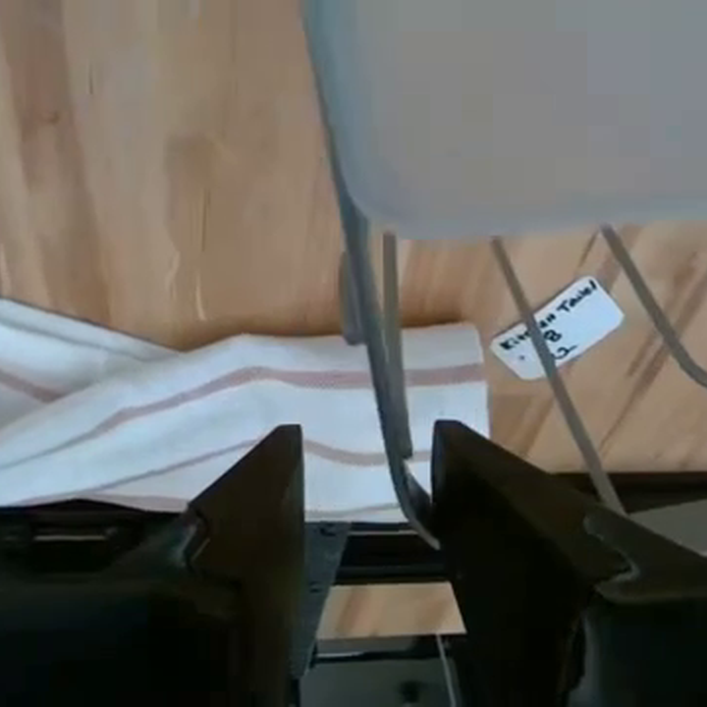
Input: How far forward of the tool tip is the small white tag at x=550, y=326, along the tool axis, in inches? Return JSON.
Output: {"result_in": 6.6}
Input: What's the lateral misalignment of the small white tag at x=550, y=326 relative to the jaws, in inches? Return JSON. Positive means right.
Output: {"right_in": 3.7}
